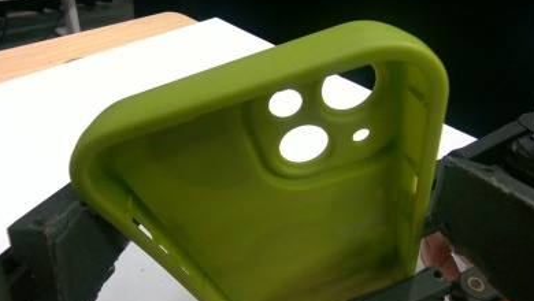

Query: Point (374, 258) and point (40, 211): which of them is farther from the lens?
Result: point (374, 258)
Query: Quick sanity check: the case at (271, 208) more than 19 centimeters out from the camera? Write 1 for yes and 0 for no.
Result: 0
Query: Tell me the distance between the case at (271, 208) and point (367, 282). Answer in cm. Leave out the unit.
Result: 6.8
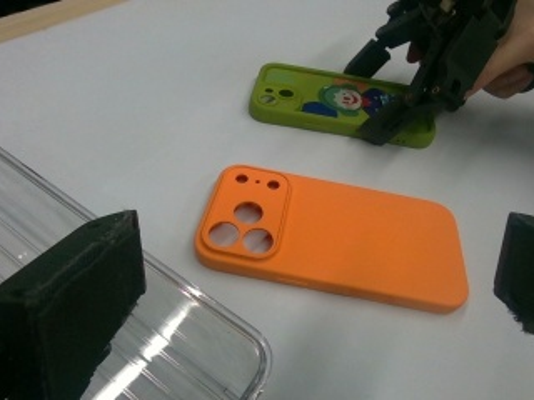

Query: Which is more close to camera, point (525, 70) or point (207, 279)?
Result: point (207, 279)
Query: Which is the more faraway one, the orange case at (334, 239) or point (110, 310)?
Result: orange case at (334, 239)
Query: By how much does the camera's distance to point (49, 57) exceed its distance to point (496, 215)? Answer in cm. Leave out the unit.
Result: 8.8
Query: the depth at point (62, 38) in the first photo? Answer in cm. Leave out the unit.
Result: 40.5
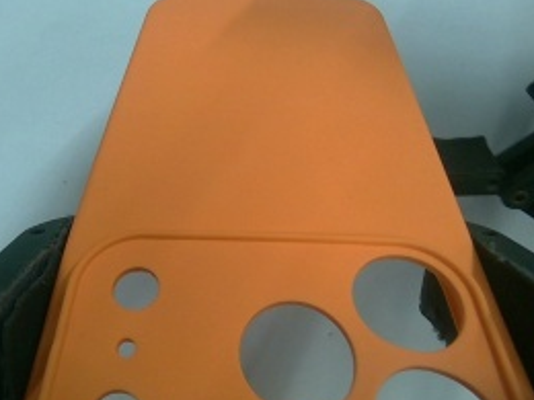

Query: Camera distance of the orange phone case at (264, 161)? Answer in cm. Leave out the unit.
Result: 8.7
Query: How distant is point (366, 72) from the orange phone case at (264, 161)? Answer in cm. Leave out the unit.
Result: 4.0
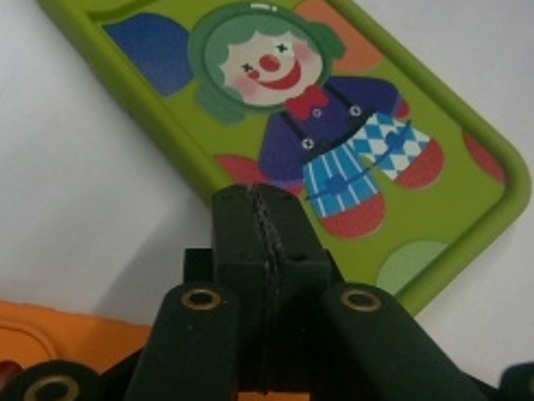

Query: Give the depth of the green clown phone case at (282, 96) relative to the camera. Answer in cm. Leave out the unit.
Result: 13.2
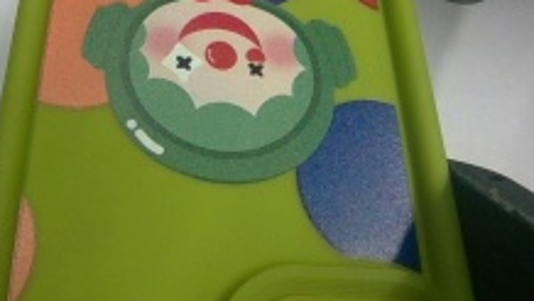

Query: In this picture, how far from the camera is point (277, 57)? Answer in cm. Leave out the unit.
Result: 9.0
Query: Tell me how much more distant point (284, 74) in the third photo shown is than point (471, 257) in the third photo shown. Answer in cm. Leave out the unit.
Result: 2.7
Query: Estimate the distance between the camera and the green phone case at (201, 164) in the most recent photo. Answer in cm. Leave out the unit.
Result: 7.9
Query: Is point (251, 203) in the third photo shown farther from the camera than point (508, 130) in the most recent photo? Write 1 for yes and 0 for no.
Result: 0
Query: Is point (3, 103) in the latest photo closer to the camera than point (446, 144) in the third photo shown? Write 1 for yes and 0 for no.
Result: 1
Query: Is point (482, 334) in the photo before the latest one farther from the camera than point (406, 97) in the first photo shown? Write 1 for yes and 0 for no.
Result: 1
